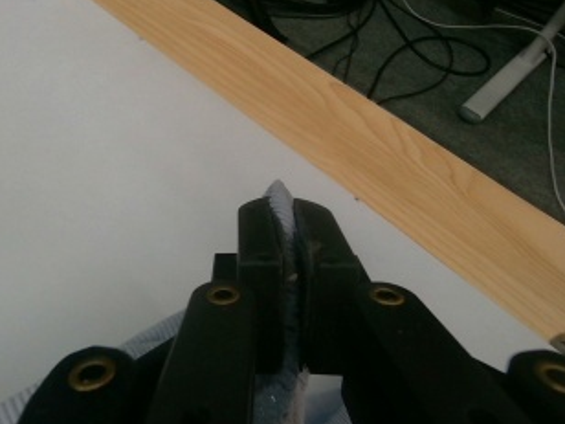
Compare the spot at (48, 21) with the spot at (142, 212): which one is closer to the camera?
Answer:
The spot at (142, 212) is nearer.
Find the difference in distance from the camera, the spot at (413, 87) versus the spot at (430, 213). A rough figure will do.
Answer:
102 cm behind.
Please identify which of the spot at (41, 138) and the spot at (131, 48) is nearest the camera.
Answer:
Going with the spot at (41, 138).
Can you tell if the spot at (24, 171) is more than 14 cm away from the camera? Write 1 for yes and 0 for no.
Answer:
1
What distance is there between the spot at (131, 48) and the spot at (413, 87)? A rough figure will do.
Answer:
I'd say 116 cm.
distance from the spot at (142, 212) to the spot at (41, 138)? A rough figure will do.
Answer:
Around 9 cm.
